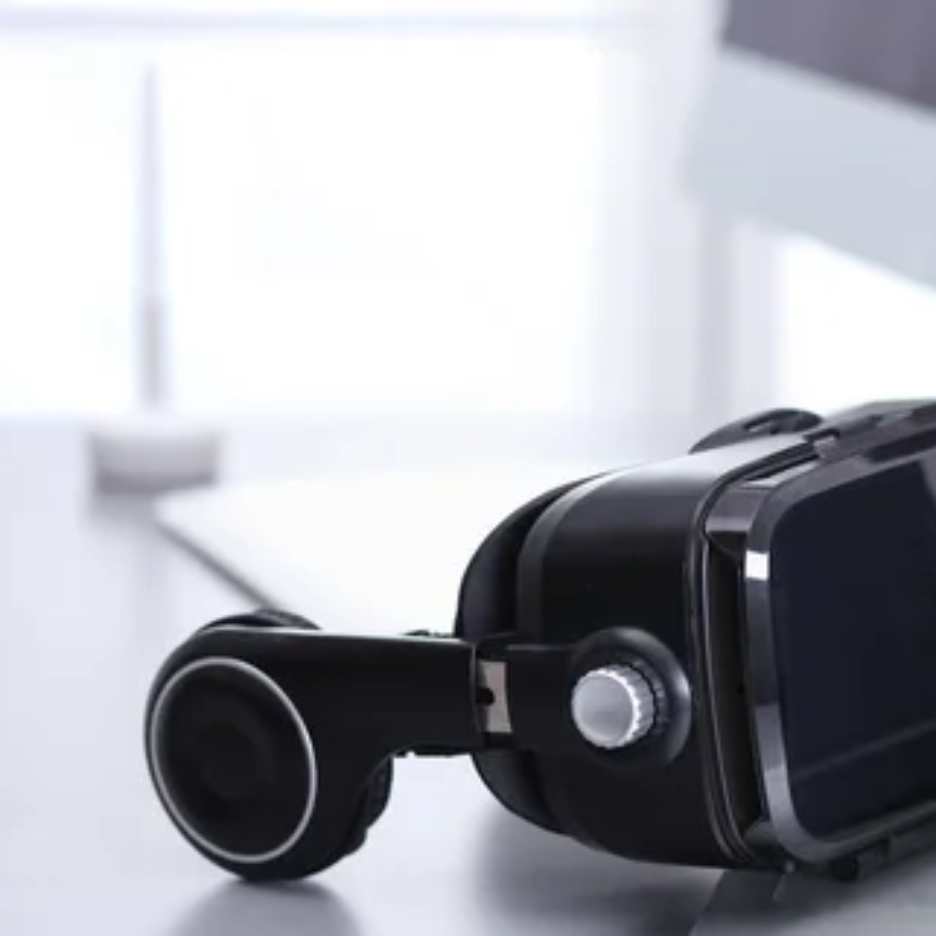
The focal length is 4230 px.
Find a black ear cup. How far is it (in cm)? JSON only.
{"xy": [252, 765], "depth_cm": 119.5}
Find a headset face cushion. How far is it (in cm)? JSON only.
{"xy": [500, 619], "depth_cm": 115.6}
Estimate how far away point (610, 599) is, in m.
1.12
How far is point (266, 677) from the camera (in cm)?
118.3
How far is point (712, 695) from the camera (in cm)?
111.4
